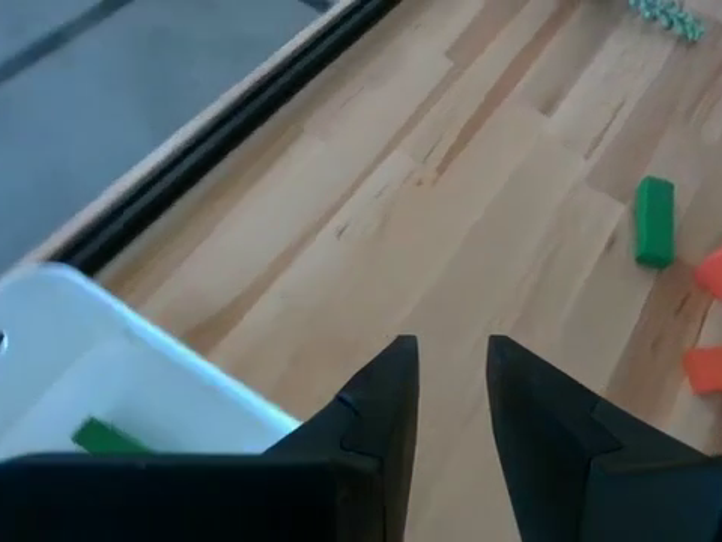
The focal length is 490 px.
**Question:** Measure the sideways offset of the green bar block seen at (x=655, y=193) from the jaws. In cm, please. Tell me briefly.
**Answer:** 18.0 cm right.

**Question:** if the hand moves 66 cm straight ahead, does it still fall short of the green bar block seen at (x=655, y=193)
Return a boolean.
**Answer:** false

